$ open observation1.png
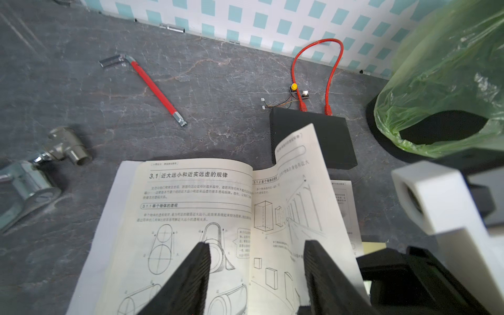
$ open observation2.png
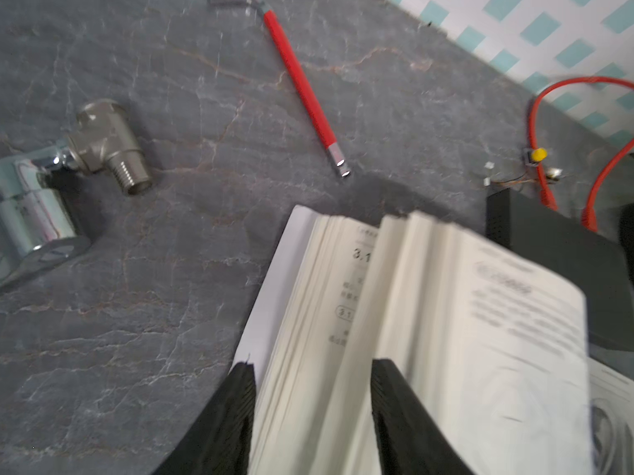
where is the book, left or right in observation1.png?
left
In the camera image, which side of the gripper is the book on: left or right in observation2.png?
right
